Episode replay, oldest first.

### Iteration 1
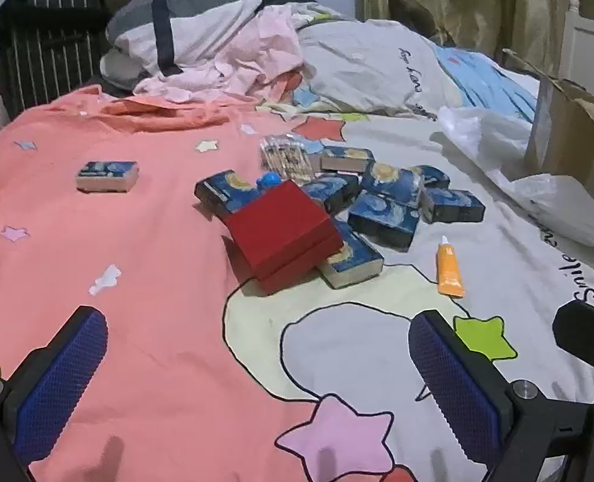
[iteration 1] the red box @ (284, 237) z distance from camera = 25.9cm
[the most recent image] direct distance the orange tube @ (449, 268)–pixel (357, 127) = 32.4cm

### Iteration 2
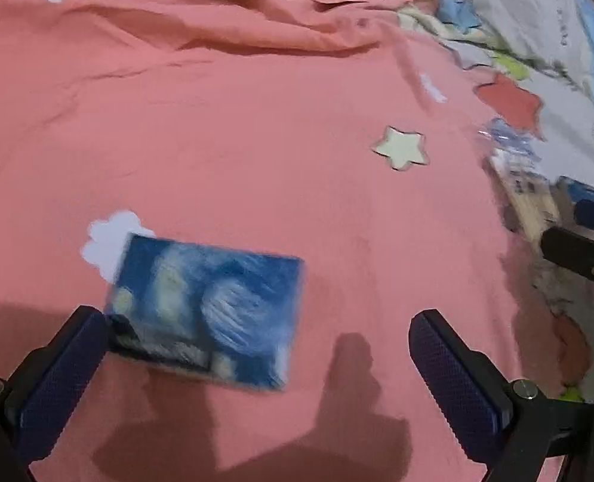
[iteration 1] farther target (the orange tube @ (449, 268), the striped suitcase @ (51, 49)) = the striped suitcase
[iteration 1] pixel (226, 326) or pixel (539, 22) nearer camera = pixel (226, 326)
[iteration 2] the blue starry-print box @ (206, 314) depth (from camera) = 11.3cm
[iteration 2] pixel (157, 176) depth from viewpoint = 15.7cm
